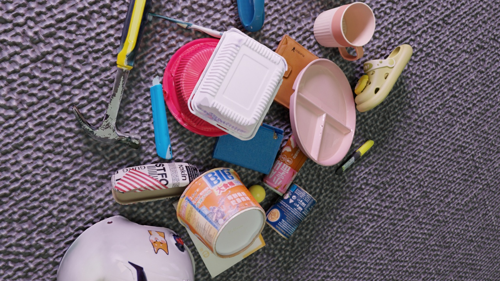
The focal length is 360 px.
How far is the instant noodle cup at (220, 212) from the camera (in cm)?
68.9
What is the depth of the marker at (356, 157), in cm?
88.6
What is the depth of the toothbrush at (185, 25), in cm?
67.6
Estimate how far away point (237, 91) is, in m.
0.60
